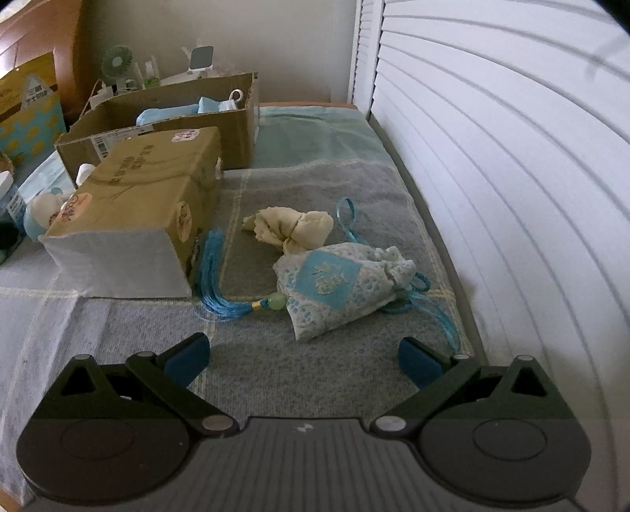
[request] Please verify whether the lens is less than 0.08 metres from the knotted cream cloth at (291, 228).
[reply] No.
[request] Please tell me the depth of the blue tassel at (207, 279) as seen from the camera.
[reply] 0.175 metres.
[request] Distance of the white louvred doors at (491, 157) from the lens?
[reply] 0.150 metres.
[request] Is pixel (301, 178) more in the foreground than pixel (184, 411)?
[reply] No.
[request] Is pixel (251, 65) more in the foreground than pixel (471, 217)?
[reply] No.
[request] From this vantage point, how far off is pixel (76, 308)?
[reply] 0.160 metres.
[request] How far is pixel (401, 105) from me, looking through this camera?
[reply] 0.303 metres.
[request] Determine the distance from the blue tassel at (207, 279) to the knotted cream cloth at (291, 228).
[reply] 0.060 metres.
